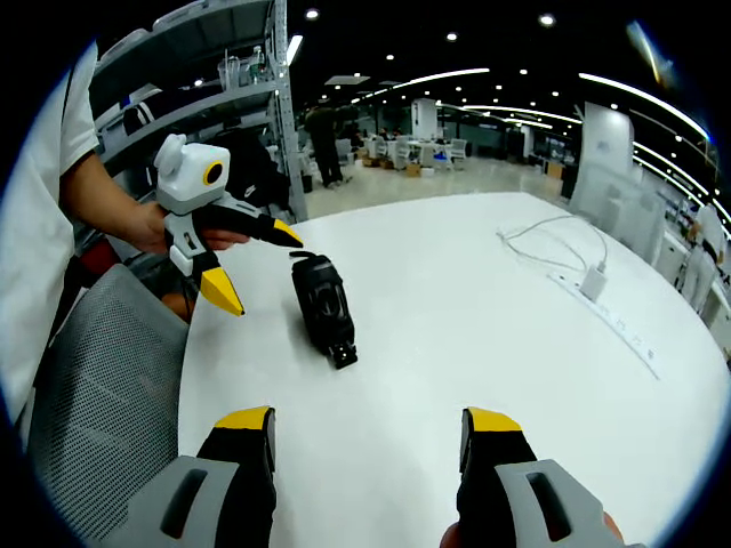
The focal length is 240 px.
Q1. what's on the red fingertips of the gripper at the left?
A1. They're yellow, not red.

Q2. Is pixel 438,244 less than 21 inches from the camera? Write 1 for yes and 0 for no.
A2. 1

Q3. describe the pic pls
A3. A wide-angle view of a white table with a black object and a white cable on it, yellow-tipped grippers around it, and a large open office behind.

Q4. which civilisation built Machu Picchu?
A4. The Inca built it in the 15th century.

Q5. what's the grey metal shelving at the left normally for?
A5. It's for storing things off the floor.

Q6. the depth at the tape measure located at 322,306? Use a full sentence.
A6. The tape measure located at 322,306 sits 9.2 inches from the camera.

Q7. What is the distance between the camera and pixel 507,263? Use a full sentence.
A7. Pixel 507,263 appears at a camera distance of 13.7 inches.

